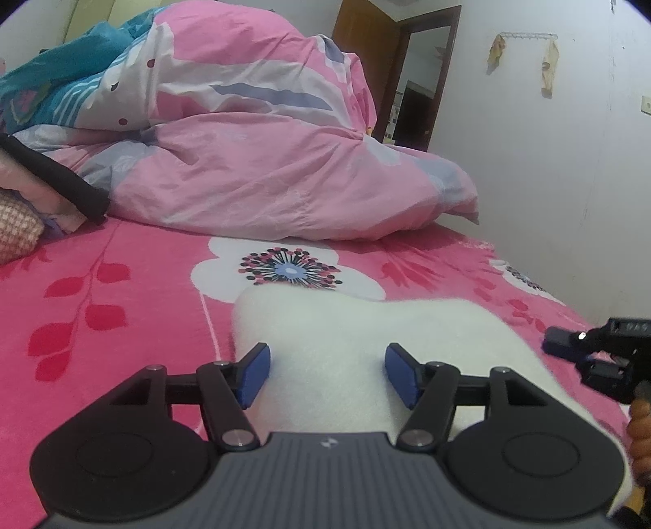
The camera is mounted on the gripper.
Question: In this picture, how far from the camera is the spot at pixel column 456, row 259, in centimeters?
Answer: around 62 centimeters

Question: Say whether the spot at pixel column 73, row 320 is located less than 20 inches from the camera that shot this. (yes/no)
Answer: yes

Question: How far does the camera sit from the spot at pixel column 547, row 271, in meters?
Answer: around 1.18 meters

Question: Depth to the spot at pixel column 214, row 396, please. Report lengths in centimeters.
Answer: around 8 centimeters

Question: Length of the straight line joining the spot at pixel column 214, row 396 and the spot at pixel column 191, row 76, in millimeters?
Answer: around 637 millimeters

